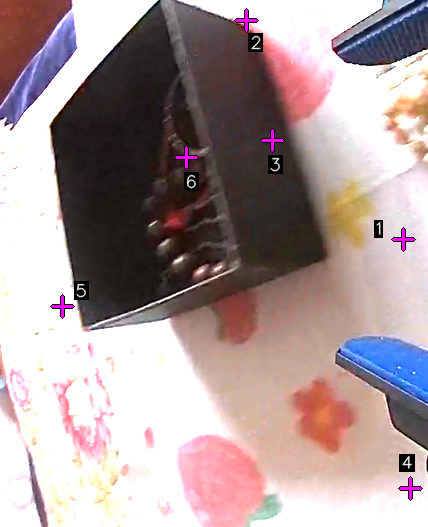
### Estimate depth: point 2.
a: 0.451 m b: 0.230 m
b: 0.230 m

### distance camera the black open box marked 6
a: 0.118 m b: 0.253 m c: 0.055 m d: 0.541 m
b: 0.253 m

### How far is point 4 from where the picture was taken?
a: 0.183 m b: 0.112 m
a: 0.183 m

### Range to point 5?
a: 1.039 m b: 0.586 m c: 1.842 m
a: 1.039 m

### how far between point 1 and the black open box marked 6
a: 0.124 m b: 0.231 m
a: 0.124 m

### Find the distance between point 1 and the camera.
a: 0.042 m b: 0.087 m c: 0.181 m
c: 0.181 m

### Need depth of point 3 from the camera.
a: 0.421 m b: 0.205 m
b: 0.205 m

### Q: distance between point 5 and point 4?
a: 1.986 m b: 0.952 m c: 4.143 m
b: 0.952 m

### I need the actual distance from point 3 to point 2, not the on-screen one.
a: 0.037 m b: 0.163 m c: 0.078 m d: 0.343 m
c: 0.078 m

